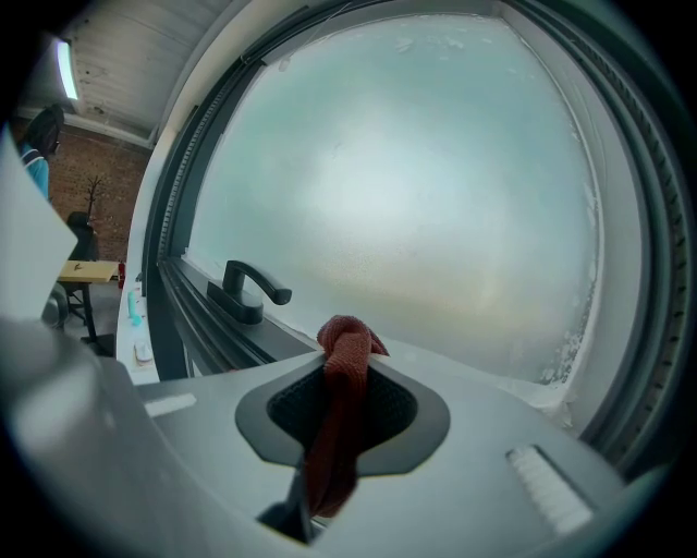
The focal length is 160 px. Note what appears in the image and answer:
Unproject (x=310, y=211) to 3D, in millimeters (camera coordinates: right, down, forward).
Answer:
(-41, -67, 171)

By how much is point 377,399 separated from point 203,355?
0.16m

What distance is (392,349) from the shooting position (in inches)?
5.14

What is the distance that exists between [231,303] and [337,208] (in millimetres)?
159

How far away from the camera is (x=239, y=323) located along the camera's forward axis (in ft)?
0.51

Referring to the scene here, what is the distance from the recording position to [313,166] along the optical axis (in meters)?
0.17

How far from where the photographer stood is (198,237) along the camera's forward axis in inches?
13.01

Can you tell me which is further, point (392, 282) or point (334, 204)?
point (334, 204)

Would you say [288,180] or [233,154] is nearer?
[288,180]

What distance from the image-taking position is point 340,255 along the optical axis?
154 millimetres

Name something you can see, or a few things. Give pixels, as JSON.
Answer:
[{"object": "cloth", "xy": [339, 424]}]

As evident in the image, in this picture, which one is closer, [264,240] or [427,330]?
[427,330]

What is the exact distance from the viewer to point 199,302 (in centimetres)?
17.4

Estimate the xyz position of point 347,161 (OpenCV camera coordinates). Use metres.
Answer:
(0.000, -0.118, 0.155)

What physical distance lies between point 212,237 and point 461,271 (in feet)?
1.36

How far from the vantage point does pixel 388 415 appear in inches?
2.63

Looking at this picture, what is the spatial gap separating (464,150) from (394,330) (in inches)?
6.79

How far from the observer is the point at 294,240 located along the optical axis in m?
0.18
